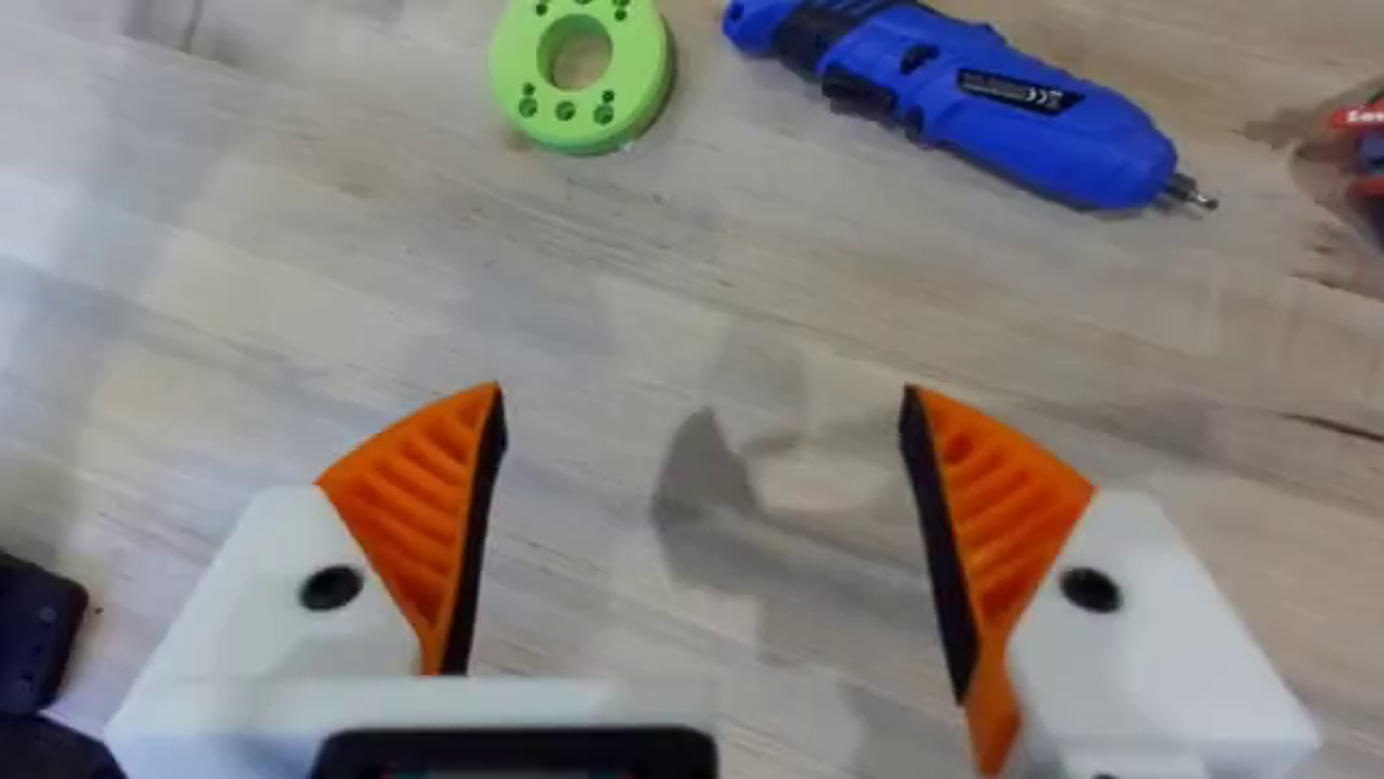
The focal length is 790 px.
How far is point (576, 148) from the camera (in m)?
0.385
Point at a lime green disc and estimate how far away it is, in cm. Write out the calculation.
Position in the image: (584, 120)
Opposite edges: (491, 76), (669, 76)
Size in the image = 669 - 491 = 178 px
Real size ≈ 8.7 cm
Distance = focal length · real size / size in the image = 790 · 8.7 / 178 = 38.6 cm
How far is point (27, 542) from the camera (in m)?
0.431
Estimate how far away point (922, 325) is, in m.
0.370
